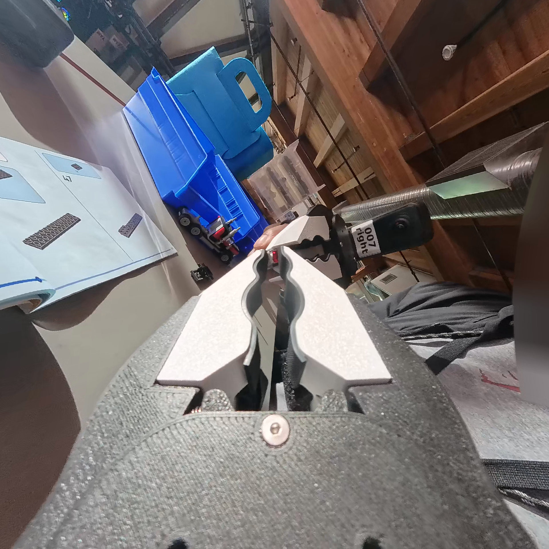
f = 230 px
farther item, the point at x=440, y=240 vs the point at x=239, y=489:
point at x=440, y=240
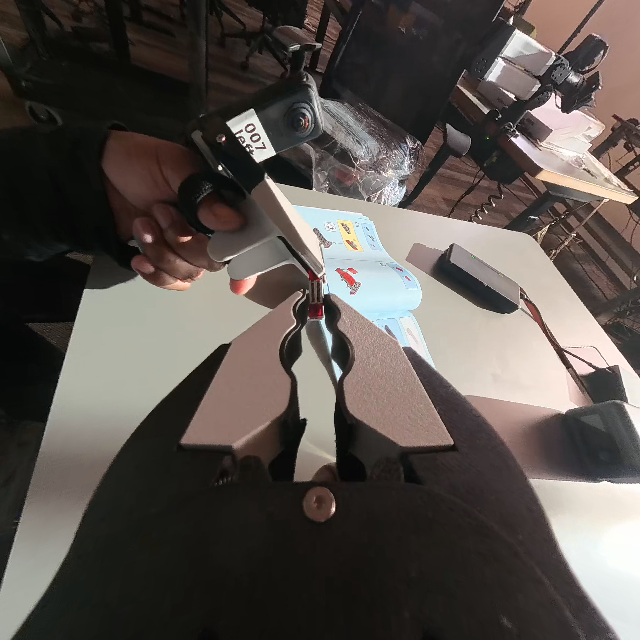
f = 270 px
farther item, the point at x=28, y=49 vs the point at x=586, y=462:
point at x=28, y=49
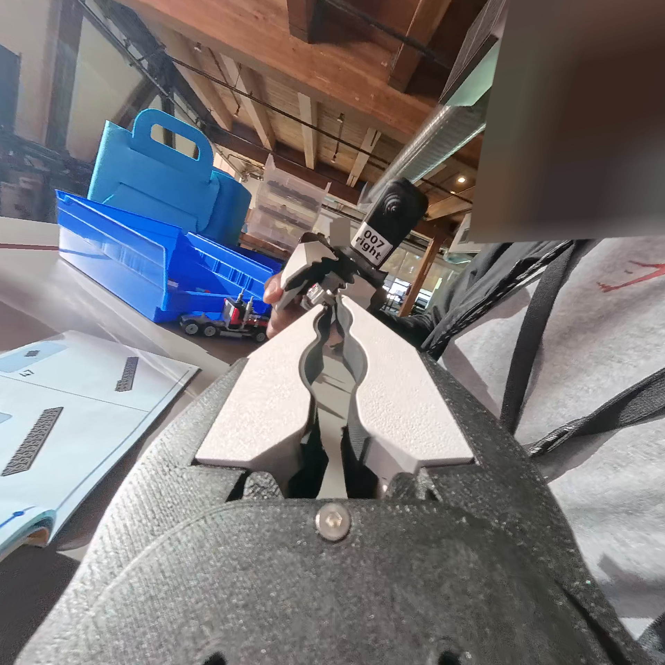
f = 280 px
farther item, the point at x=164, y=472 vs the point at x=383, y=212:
point at x=383, y=212
